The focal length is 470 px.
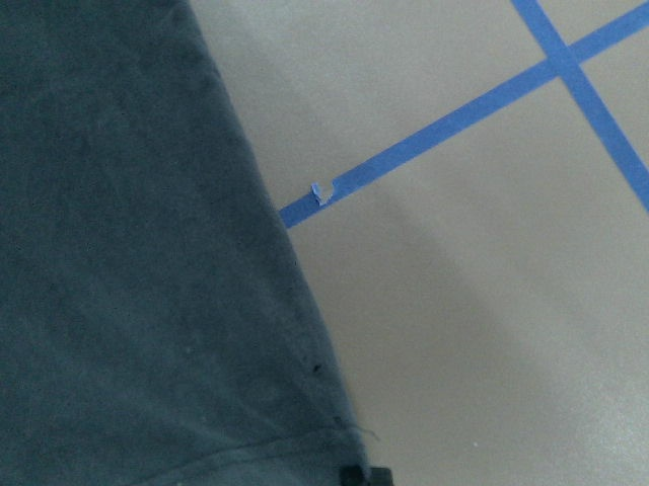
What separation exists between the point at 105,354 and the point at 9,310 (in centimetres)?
5.2

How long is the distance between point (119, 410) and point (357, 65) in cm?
19.5

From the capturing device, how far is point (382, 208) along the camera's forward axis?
21.8 cm

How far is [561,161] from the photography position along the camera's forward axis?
0.212m

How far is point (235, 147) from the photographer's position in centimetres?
21.9

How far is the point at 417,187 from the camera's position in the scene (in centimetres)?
21.8

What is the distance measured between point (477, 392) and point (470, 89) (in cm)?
13.9

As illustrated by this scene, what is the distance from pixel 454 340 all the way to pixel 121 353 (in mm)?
151

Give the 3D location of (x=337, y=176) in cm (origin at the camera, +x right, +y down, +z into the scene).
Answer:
(0.5, -3.1, 22.2)

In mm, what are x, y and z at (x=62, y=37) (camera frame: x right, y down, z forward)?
(-133, -103, 236)

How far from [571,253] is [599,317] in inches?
1.19

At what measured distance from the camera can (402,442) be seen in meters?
0.208

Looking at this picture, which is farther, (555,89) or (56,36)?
(56,36)

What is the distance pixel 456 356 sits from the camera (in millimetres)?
209

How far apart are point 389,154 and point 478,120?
0.142ft

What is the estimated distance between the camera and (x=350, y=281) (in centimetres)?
21.7

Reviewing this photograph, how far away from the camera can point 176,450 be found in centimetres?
20.9

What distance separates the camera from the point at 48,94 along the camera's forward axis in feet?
0.766

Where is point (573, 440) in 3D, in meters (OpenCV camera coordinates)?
(0.107, 0.086, 0.202)

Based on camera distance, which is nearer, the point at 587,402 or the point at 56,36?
the point at 587,402
